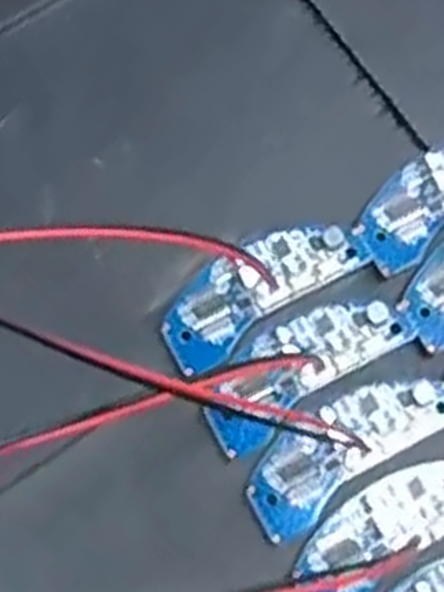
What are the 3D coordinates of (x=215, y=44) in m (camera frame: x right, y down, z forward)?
(-0.002, -0.081, 0.336)

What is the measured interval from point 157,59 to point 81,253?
0.070 meters

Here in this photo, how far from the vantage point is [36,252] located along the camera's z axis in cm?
31.0

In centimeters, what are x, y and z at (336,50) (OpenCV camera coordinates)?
(3.7, -7.9, 33.5)

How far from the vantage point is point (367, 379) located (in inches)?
11.73

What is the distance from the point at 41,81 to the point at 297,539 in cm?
16.2

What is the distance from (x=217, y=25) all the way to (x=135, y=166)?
0.183ft

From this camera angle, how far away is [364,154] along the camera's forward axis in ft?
1.052

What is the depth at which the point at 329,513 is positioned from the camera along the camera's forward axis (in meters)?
0.288

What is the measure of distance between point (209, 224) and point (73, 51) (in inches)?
2.93

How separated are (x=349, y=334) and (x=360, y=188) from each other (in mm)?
47

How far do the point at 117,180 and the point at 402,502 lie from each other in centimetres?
12.8

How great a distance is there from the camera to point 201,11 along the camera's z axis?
339 mm

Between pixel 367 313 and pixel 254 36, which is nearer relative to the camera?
pixel 367 313

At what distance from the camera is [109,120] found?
0.329 metres

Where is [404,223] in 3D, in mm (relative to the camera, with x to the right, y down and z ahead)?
(55, -22, 311)

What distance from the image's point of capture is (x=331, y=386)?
29.6 cm

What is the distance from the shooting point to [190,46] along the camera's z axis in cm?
33.6

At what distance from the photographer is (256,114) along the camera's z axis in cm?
32.8

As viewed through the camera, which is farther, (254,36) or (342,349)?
(254,36)
